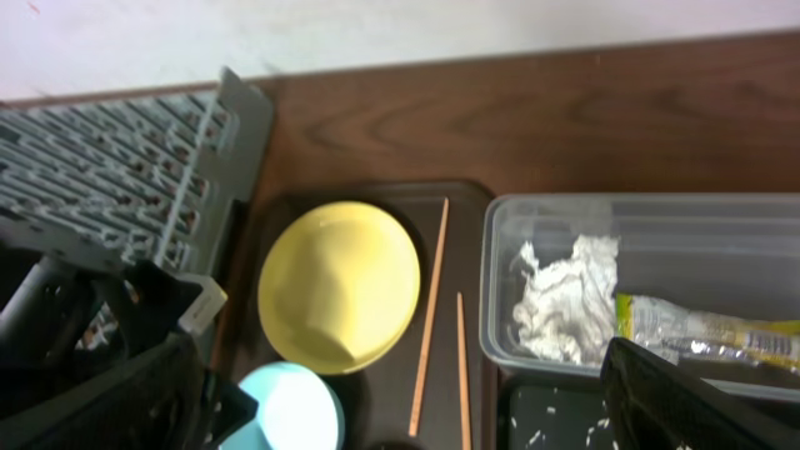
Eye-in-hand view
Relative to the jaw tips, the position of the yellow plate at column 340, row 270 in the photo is higher.
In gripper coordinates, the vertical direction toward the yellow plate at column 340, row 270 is down.
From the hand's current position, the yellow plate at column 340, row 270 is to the left.
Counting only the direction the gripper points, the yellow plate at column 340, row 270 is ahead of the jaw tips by 320 millimetres.
